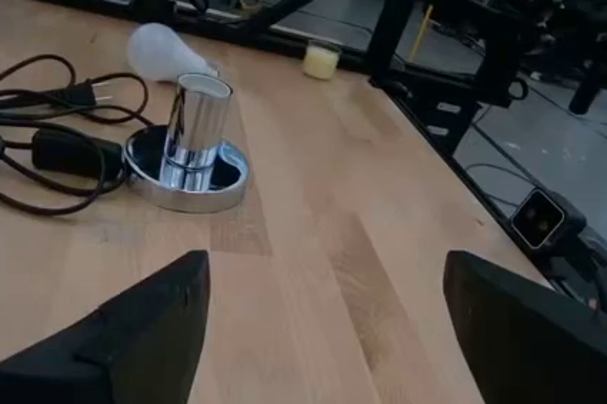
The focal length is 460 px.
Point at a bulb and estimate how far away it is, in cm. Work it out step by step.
Pixel: (163, 59)
Edge pixels: (150, 80), (184, 43)
Apparent size = √((184 − 150)² + (80 − 43)²) = 50 px
Actual size ≈ 5.4 cm
Distance = focal length × actual size / apparent size = 460 × 5.4 / 50 = 49.7 cm
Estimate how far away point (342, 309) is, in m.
0.30
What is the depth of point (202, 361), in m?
0.24
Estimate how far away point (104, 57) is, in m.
0.52
